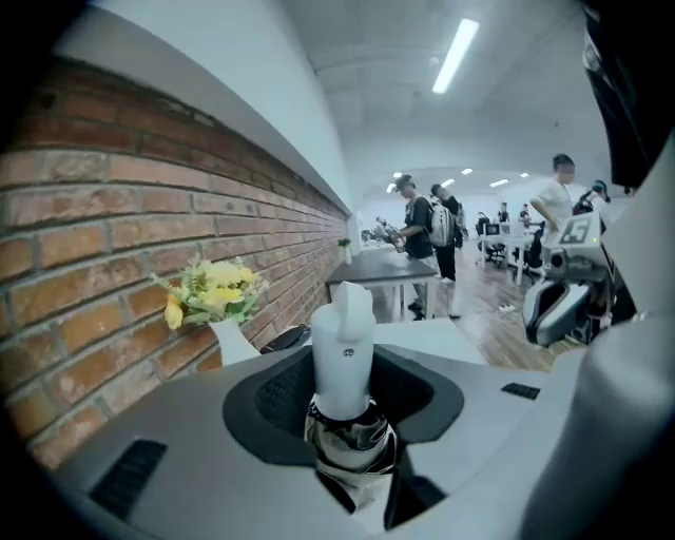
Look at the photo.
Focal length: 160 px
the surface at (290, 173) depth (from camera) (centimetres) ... 73.5
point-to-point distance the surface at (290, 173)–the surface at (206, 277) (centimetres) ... 71.9
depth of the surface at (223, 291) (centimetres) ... 24.3
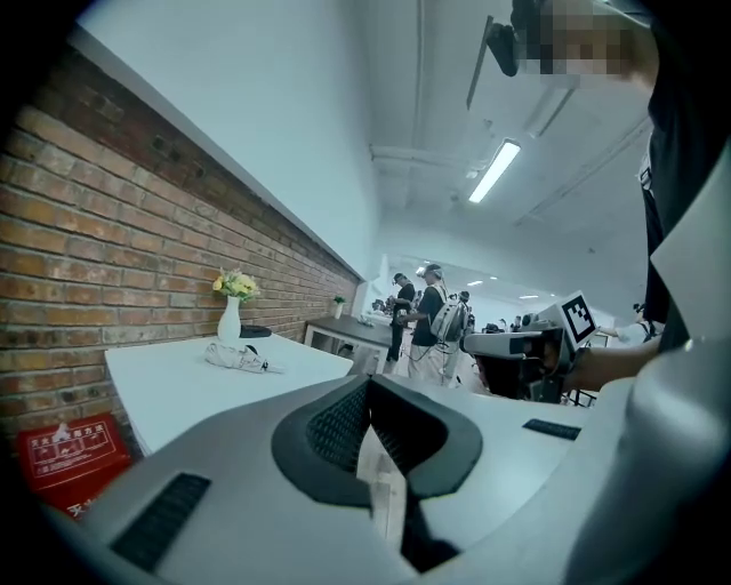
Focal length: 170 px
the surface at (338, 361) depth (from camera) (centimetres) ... 79.0
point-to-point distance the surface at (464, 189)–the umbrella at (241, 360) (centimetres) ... 314.3
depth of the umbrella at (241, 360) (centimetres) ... 46.5
